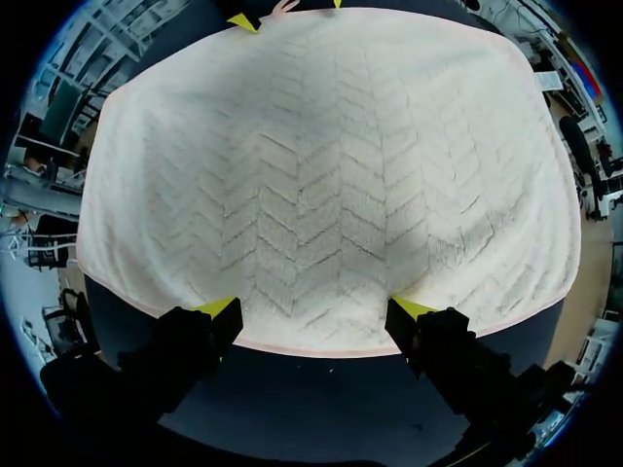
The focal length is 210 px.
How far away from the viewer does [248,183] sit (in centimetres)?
12.8

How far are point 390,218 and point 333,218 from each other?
0.034 meters

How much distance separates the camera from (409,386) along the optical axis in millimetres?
108

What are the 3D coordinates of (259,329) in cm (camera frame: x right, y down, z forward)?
(-3.7, 6.4, 11.9)

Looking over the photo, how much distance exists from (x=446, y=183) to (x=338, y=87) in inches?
4.05

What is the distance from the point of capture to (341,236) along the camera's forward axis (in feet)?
0.386

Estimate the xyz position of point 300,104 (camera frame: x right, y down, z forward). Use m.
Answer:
(-0.012, -0.091, 0.128)

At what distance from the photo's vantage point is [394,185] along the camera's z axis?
0.116 meters

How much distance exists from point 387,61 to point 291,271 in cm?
18.2

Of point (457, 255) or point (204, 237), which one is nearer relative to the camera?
point (457, 255)

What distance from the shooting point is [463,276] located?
10.4 centimetres

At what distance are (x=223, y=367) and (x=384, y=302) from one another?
0.136 meters

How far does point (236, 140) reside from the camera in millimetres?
133

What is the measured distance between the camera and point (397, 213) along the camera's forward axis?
0.377ft

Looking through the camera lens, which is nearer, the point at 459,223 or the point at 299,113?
the point at 459,223

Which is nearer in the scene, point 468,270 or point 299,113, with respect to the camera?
point 468,270

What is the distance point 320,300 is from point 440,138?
0.134 meters

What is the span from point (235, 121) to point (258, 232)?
9.2 centimetres

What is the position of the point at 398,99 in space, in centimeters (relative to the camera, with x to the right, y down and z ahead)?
(6.0, -9.5, 11.8)

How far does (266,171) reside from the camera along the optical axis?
0.127 meters

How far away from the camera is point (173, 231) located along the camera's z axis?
0.443ft
